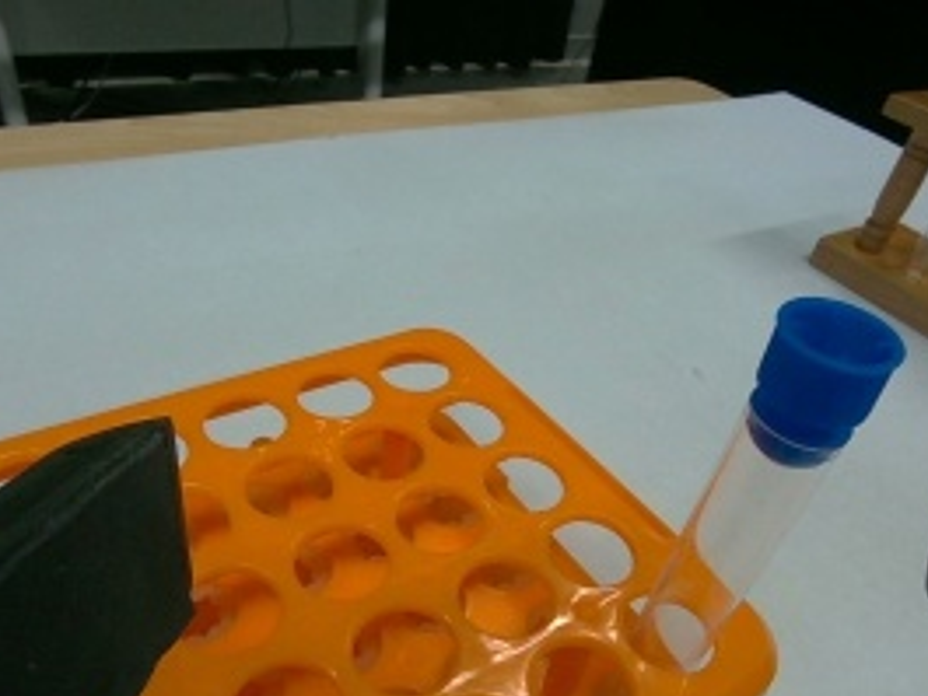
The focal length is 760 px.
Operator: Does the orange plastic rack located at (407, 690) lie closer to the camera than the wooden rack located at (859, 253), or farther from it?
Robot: closer
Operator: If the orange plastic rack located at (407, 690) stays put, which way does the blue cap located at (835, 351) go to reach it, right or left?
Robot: left
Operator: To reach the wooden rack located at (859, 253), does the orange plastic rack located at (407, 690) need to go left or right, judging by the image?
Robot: right
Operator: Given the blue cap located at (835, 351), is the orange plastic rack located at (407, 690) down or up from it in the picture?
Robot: down
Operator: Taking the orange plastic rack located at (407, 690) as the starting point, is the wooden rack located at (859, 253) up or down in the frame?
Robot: up
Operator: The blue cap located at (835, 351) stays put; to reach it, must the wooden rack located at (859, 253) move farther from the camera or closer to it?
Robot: closer
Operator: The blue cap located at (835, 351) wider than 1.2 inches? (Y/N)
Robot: N
